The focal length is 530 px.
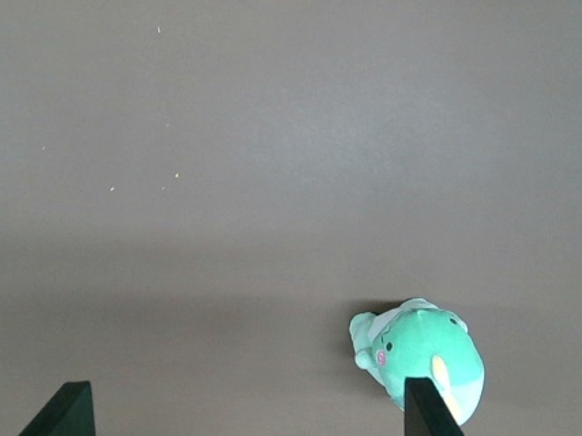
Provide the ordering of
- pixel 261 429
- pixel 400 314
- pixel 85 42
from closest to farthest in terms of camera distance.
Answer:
pixel 400 314 → pixel 85 42 → pixel 261 429

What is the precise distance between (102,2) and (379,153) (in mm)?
386

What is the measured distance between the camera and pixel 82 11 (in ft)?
2.061

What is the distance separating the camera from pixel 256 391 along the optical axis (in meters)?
0.674

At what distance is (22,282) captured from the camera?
2.149 feet

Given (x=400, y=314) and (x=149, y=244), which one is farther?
(x=149, y=244)

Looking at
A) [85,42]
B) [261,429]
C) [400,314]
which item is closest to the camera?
[400,314]

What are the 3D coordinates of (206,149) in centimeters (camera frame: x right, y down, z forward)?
(-10.4, -8.5, 64.6)

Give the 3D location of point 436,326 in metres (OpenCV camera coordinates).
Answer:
(0.140, 0.104, 0.511)

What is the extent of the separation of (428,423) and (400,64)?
578 mm

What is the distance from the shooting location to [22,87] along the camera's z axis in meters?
0.634

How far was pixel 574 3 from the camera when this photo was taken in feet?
2.108

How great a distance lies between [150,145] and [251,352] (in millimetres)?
287

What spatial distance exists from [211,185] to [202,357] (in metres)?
0.216

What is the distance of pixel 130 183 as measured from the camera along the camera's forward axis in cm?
64.8

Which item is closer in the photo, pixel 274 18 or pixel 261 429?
pixel 274 18

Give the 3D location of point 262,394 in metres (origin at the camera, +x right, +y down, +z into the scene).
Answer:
(-0.036, 0.223, 0.674)

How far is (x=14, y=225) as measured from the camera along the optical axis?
0.649m

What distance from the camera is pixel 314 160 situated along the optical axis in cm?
65.1

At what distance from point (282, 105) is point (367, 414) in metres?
0.404

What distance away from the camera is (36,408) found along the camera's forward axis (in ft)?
2.192

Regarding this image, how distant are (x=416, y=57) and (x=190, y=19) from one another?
0.923 ft
